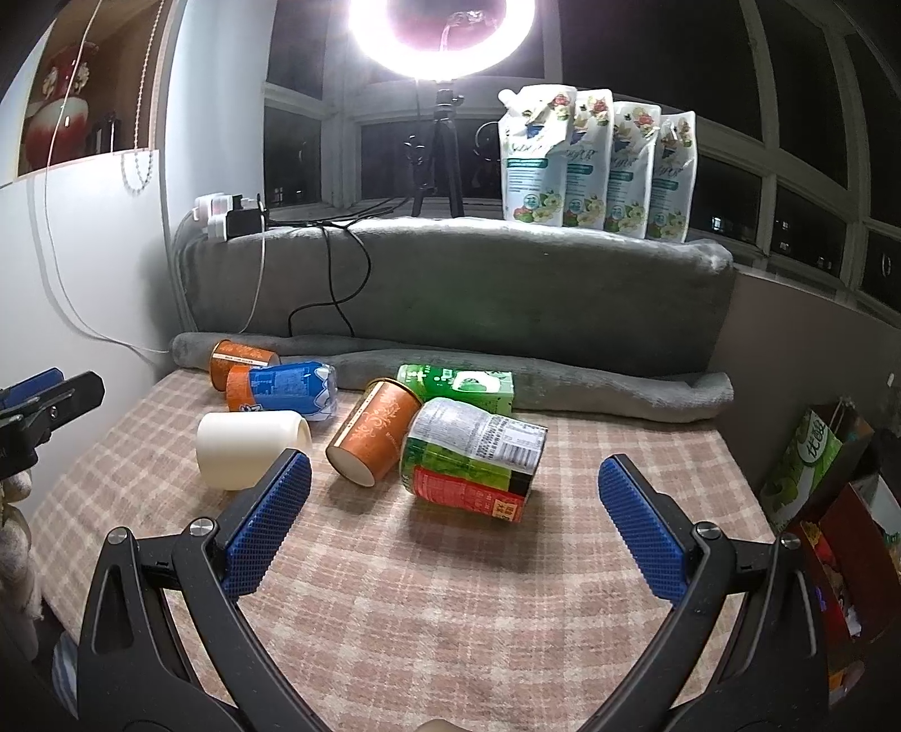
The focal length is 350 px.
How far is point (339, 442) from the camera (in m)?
0.26
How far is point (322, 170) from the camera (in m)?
0.99
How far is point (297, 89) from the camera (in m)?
0.73
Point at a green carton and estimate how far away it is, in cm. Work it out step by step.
Location: (486, 389)
Endpoints: (404, 384), (513, 394)
Span in the image = √((513 - 404)² + (394 - 384)²) = 109 px
Physical span ≈ 10.5 cm
Distance from the camera = focal length × physical span / span in the image = 350 × 10.5 / 109 = 33.7 cm
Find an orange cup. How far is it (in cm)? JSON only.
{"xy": [367, 446], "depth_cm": 26.6}
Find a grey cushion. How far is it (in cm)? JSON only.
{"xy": [564, 295], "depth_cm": 37.7}
